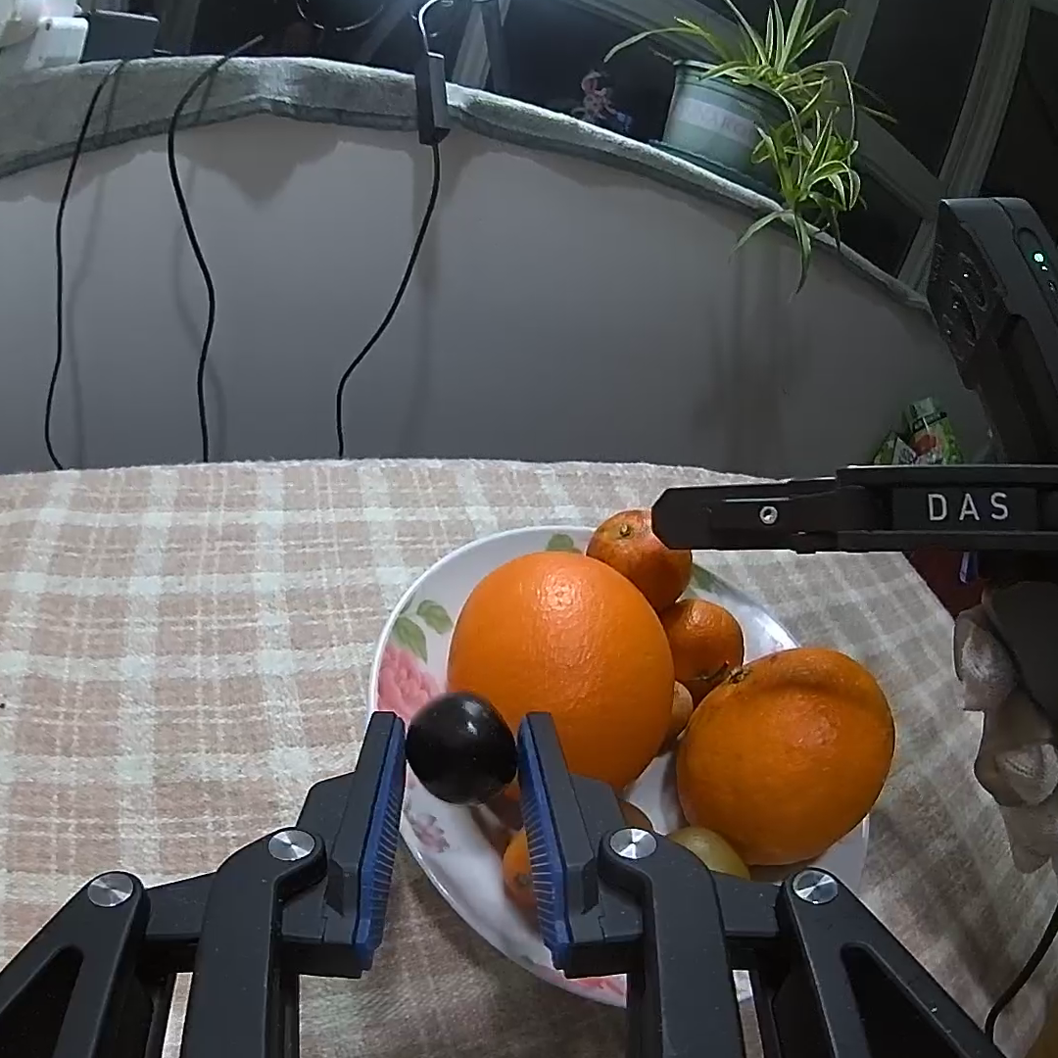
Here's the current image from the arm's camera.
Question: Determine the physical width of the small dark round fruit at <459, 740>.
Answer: 21 millimeters

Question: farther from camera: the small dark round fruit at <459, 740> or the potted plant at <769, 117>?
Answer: the potted plant

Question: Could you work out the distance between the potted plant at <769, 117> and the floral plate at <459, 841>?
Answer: 603 millimeters

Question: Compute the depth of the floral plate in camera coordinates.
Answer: 142 millimeters

